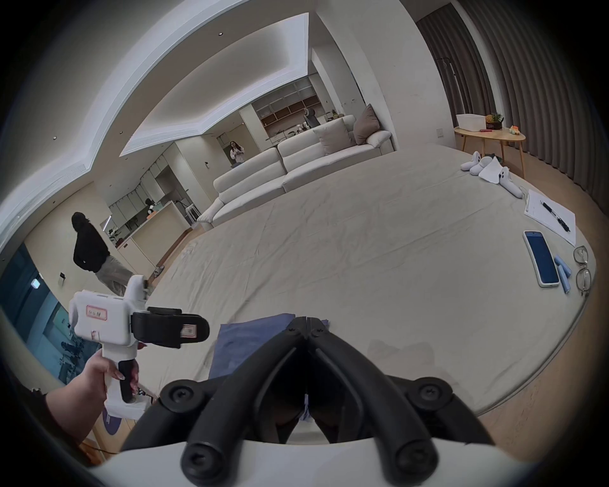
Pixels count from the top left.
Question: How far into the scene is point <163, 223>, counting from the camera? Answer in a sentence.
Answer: The camera depth at point <163, 223> is 3.43 meters.

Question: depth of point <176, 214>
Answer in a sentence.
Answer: Looking through the camera, point <176, 214> is about 3.84 meters away.

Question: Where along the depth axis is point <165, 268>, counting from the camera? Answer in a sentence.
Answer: The camera depth at point <165, 268> is 2.86 meters.

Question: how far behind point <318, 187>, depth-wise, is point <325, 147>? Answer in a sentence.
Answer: With point <318, 187> set to zero depth, point <325, 147> sits at 1.13 meters.

